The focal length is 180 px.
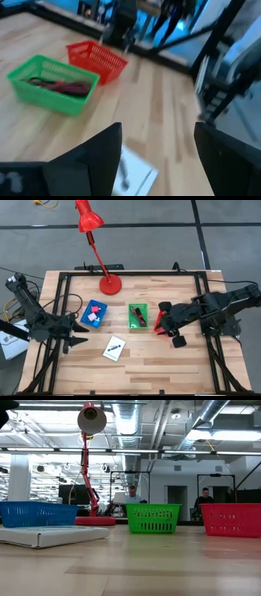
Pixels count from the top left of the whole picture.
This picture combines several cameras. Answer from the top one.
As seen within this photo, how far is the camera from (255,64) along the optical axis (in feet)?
2.277

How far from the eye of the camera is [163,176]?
13.65 inches

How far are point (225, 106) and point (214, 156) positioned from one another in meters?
0.833

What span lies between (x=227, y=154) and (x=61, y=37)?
2.261ft

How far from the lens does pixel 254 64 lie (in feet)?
2.291

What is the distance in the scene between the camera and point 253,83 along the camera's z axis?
28.38 inches

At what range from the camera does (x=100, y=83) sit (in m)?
0.507

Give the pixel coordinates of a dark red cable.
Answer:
[58,86]

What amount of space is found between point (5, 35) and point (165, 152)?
566 millimetres

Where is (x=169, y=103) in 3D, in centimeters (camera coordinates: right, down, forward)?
(12.7, 1.8, 55.5)

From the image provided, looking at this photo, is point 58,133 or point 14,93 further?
point 14,93

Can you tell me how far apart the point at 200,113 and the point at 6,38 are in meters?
0.631

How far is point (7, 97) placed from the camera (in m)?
0.375

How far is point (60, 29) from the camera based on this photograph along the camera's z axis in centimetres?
69.8

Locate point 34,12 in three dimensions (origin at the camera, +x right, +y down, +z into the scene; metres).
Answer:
(-0.374, -0.333, 0.719)

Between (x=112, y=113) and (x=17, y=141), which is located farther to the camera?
(x=112, y=113)

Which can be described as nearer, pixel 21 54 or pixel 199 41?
pixel 21 54

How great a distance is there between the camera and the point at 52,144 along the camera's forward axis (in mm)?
326
